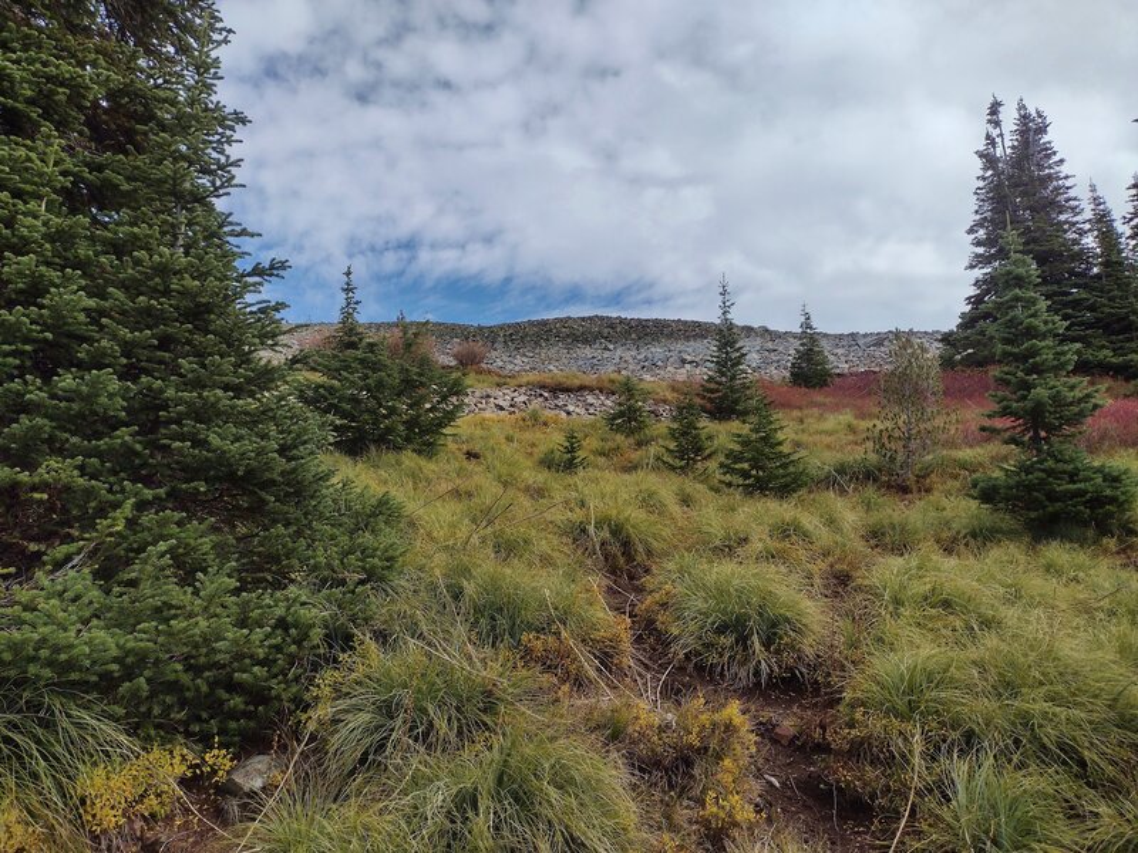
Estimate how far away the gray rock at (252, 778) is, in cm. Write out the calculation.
Opposite edges: (228, 794), (276, 755)
True size ≈ 28.0 cm
Size in pixels = √((276 - 228)² + (794 - 755)²) = 62 px
Focal length ≈ 530 px
Depth = focal length · true size / size in pixels = 530 · 28.0 / 62 = 239.4 cm
